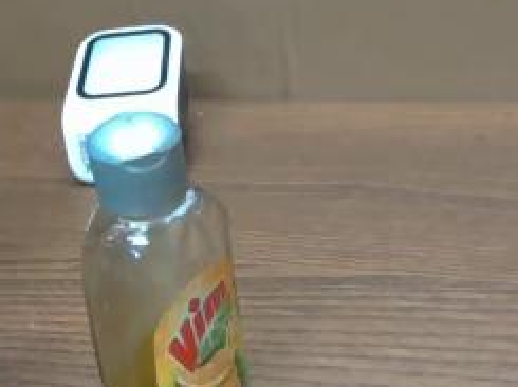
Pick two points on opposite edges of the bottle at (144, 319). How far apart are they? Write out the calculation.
Real size ≈ 5.1 cm
Opposite edges: (92, 328), (236, 306)
Size in the image = √((236 − 92)² + (328 − 306)²) = 146 px
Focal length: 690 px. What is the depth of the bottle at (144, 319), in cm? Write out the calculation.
Distance = focal length × real size ÷ size in the image = 690 × 5.1 ÷ 146 = 24.1 cm
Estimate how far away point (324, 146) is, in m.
0.553
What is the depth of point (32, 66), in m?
0.717
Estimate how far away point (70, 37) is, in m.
0.688
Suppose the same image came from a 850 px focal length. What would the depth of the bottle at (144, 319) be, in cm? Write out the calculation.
Distance = focal length × real size ÷ size in the image = 850 × 5.1 ÷ 146 = 29.7 cm
